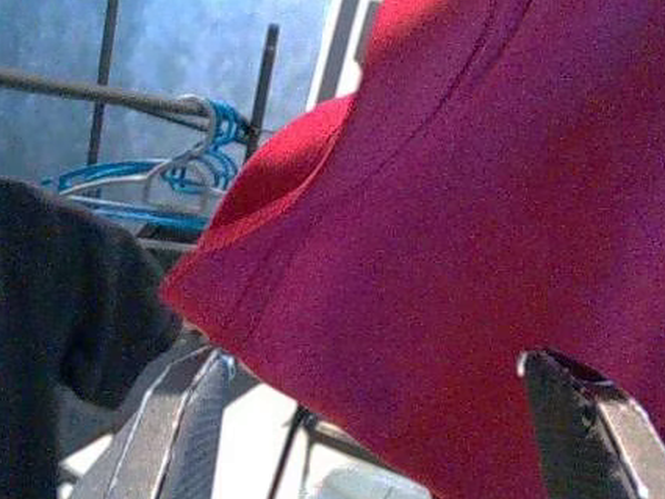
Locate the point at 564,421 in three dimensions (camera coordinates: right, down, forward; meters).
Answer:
(0.034, 0.025, 0.093)

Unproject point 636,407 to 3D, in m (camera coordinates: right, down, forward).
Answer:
(0.041, 0.021, 0.085)

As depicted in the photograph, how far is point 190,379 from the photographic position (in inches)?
3.54

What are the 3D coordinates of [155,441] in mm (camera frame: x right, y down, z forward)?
(-22, 24, 78)

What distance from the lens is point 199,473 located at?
3.25 inches

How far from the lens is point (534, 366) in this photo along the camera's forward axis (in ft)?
0.345

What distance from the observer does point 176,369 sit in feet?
0.303

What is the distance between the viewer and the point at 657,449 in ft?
0.257

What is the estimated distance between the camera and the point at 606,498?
7.8cm

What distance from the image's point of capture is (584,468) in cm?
8.4

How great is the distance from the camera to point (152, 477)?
0.073 m

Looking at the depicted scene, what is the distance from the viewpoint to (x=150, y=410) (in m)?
0.082
